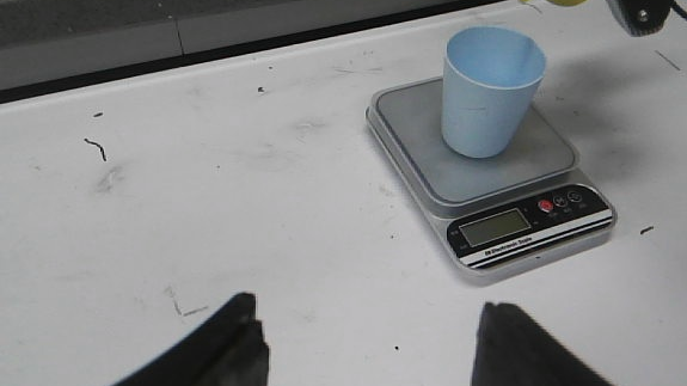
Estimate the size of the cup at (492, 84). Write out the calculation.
Physical size ≈ 10.0 cm
Edge pixels: (486, 157), (498, 27)
Apparent size = √((498 − 486)² + (157 − 27)²) = 131 px
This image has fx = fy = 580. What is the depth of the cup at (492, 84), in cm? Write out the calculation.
Distance from the camera = focal length × physical size ÷ apparent size = 580 × 10.0 ÷ 131 = 44.3 cm
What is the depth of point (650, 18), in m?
0.357
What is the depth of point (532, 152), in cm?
49.1
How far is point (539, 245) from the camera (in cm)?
44.9
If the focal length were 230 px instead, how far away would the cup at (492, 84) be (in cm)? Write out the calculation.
Distance from the camera = focal length × physical size ÷ apparent size = 230 × 10.0 ÷ 131 = 17.6 cm
